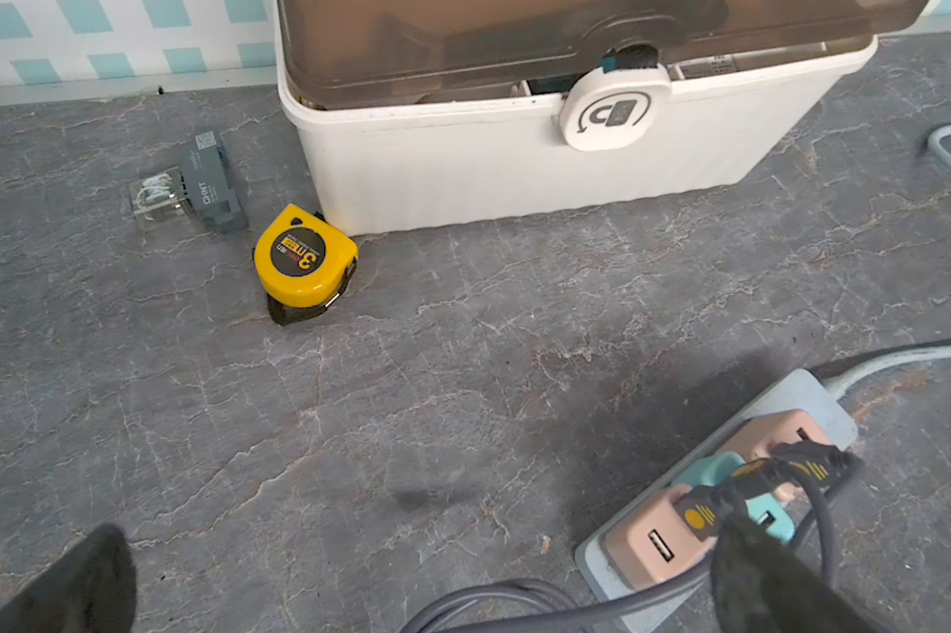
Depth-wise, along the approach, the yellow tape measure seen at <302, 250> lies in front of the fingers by 26.0 cm.
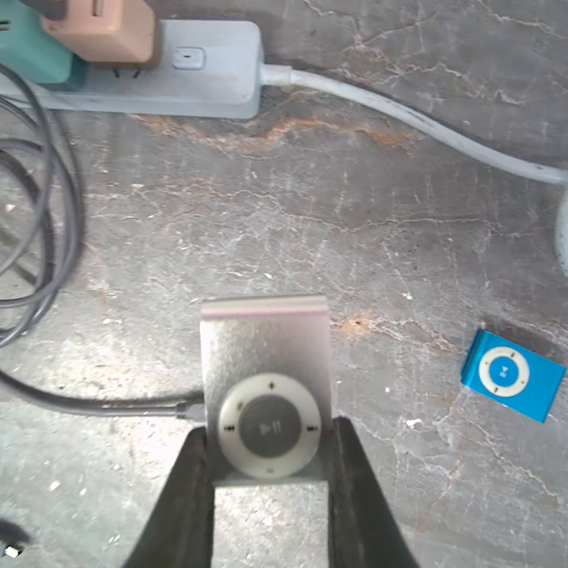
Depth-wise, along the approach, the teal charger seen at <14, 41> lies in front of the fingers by 14.2 cm.
